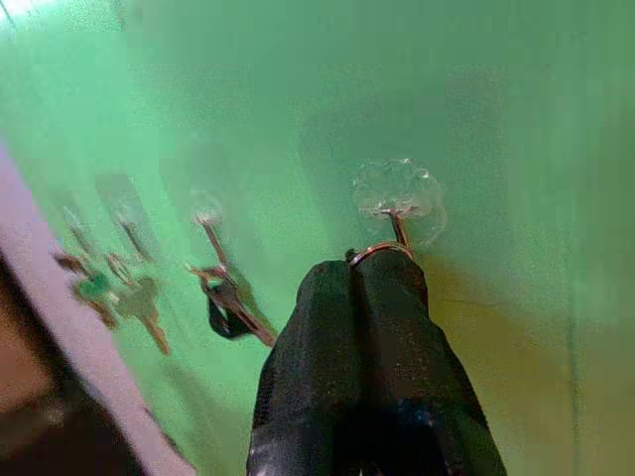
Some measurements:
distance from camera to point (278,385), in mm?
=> 64 mm.
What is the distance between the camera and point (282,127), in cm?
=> 11.1 cm.
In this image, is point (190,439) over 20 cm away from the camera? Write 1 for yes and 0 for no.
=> 1
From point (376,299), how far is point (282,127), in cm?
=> 5.7 cm.
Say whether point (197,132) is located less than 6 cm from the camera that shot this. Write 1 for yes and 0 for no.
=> 0
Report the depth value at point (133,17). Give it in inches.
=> 5.2 in.
